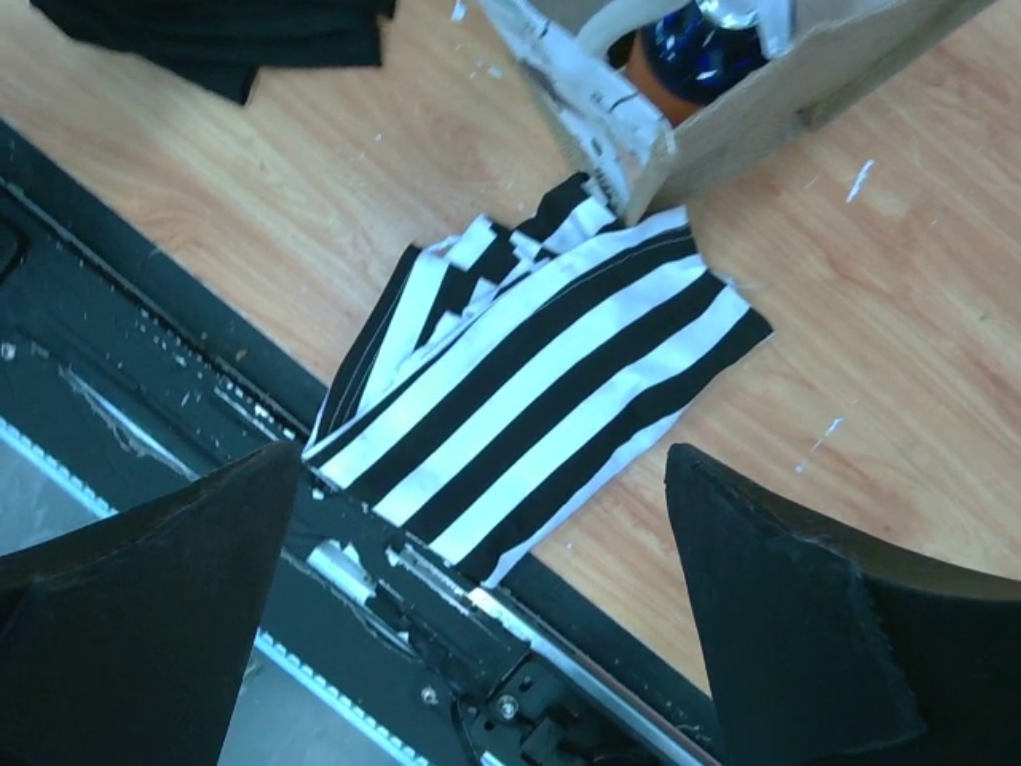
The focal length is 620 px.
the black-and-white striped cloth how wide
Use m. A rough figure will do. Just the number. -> 0.24
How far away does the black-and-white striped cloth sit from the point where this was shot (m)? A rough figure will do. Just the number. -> 0.36
